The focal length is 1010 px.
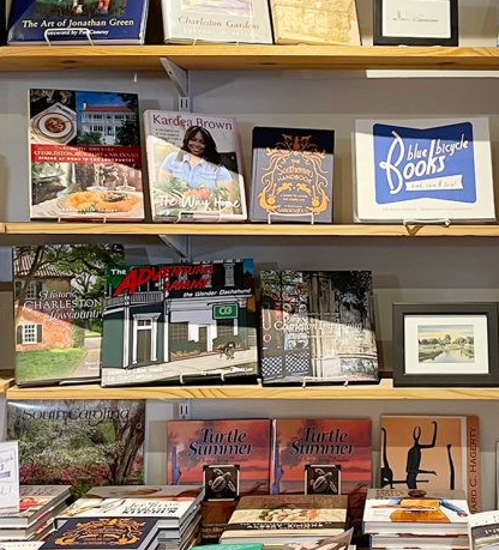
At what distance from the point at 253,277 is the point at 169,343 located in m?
0.25

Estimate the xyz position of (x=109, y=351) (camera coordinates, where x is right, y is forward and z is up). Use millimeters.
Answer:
(-304, 2246, -167)

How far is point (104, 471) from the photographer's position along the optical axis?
95.4 inches

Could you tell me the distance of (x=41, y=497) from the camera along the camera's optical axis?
89.4 inches

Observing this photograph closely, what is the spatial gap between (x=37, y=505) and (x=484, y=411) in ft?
3.39

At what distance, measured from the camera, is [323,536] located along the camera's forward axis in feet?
6.89

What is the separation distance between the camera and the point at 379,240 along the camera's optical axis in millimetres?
2357

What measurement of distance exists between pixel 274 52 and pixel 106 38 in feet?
1.18

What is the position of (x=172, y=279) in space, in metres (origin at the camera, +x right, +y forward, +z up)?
(-0.17, 2.30, -0.01)

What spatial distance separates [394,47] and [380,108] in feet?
0.89

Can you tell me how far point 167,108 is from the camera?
2.40 metres

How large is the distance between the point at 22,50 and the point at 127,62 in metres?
0.23

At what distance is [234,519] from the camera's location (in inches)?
87.0

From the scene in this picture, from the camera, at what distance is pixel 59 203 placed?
2234 mm

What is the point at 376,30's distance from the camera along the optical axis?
2.13m

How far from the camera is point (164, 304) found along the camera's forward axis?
228 cm

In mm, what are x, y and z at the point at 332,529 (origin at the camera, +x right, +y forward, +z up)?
(176, 2141, -531)

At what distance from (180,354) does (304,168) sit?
49 centimetres
